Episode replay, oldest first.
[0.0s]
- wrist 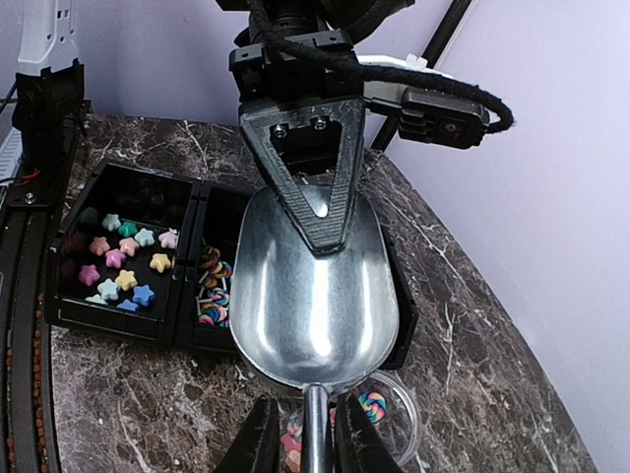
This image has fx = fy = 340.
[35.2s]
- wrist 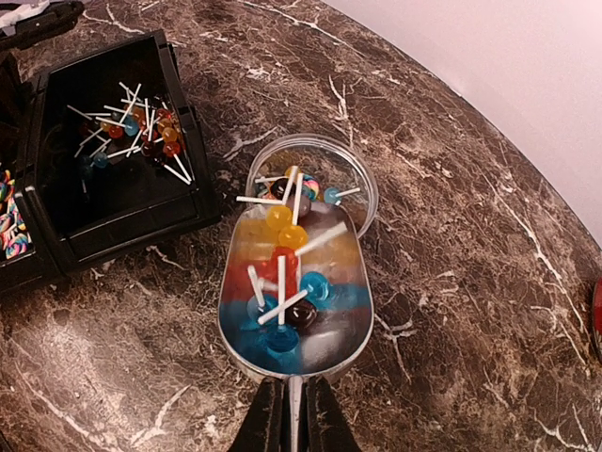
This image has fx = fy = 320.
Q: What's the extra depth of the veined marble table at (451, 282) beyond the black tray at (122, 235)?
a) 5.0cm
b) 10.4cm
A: b
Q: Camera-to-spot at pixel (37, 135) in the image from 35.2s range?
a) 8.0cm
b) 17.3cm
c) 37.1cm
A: b
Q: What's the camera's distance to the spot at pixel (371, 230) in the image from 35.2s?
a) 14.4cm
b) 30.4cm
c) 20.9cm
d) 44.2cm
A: b
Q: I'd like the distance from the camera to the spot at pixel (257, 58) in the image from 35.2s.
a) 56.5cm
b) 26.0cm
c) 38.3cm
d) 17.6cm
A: c
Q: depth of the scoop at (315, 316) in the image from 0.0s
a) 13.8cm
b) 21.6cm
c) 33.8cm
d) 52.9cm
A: a
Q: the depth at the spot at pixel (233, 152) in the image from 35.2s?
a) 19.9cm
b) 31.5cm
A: b
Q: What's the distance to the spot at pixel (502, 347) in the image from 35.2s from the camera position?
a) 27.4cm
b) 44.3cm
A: a
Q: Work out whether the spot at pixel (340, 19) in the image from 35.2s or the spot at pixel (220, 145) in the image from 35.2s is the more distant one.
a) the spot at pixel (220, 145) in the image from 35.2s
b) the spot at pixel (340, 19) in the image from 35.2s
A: b
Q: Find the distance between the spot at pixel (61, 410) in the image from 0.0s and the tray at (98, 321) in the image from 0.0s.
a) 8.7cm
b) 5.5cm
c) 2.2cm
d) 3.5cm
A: a
